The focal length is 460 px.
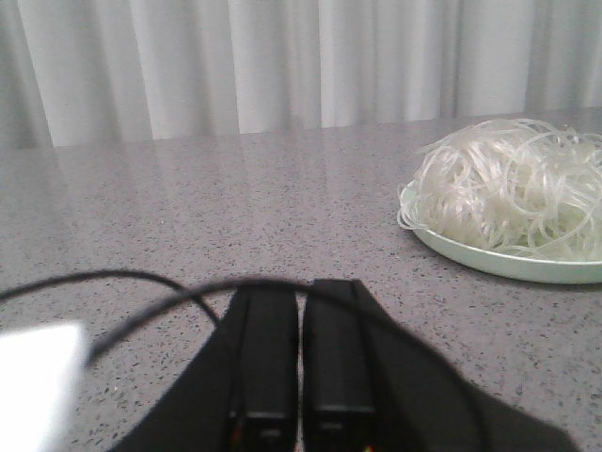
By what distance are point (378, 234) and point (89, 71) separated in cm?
55.6

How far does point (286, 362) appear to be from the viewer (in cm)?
8.2

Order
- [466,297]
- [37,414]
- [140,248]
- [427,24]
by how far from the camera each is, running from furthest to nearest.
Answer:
[427,24], [140,248], [466,297], [37,414]

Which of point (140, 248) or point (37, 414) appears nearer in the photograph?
point (37, 414)

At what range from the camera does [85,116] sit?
71.4 centimetres

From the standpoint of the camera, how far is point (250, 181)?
1.620 ft

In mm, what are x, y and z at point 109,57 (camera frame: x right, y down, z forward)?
(-289, -221, 698)

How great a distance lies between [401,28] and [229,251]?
472 millimetres

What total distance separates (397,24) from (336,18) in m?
0.093

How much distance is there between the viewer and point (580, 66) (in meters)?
0.688

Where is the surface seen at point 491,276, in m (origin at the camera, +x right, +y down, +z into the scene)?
(0.118, 0.044, 0.288)

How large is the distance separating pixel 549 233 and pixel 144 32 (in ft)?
1.899

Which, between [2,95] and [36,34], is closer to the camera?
[36,34]

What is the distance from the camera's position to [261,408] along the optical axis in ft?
0.235

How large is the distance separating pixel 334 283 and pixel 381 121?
63.7 centimetres

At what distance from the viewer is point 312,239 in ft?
1.159

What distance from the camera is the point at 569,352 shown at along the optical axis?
0.728 ft

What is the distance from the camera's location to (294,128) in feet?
2.345

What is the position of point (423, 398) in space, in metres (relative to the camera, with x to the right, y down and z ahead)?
(0.018, 0.028, 0.068)

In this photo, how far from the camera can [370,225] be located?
368 millimetres

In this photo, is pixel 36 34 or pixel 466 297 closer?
pixel 466 297

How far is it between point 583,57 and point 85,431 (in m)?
0.767

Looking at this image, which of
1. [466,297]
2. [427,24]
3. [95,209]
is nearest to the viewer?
[466,297]
